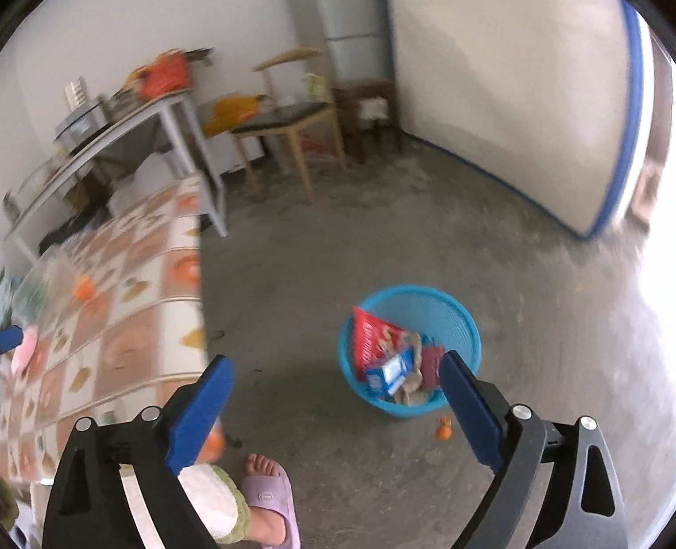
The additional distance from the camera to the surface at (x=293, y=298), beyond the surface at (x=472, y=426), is 78.5 centimeters.
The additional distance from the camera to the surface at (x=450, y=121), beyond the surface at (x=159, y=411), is 116.0 centimeters.
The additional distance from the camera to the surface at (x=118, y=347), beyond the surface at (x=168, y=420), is 14.5 centimeters.
